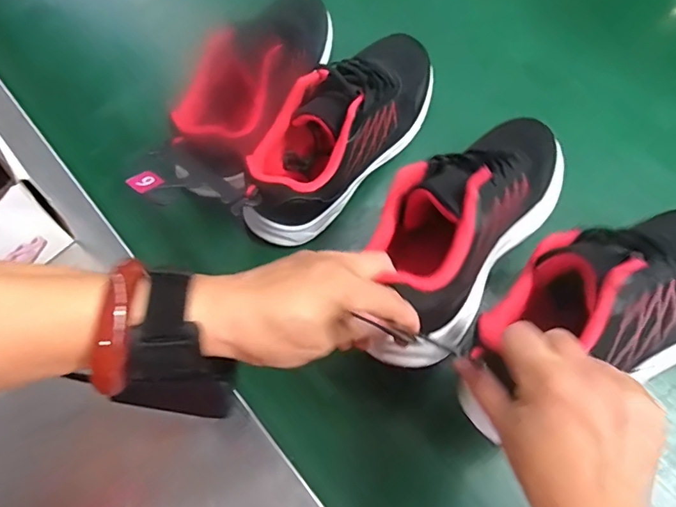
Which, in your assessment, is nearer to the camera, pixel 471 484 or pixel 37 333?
pixel 37 333

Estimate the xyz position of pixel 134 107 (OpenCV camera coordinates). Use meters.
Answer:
(-0.231, -0.166, 0.544)

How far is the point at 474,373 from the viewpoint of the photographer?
306mm

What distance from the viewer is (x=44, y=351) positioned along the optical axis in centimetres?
22.8

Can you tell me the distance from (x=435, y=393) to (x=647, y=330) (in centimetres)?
16.4

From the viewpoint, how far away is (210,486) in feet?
1.14

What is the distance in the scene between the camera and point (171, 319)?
0.790ft

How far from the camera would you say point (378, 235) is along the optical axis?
37.6 centimetres

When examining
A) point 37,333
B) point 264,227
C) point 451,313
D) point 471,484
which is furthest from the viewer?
point 264,227

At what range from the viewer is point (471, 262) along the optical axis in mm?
339

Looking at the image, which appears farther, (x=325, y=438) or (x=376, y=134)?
(x=376, y=134)

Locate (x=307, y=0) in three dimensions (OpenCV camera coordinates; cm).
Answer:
(-3.4, -28.2, 52.8)

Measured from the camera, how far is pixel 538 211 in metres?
0.41

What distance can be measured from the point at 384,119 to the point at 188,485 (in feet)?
1.14

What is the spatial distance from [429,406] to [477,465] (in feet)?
0.18

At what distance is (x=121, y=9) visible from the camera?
601 millimetres

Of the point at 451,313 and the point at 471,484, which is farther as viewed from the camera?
the point at 471,484

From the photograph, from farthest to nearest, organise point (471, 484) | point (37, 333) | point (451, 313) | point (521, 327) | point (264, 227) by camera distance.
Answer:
point (264, 227) > point (471, 484) > point (451, 313) > point (521, 327) > point (37, 333)

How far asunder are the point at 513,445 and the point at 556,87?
0.41 meters

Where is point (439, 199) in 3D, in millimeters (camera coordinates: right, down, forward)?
(76, -40, 360)

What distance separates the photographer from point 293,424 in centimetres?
40.3

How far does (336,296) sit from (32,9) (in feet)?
1.96

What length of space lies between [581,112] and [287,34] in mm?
318
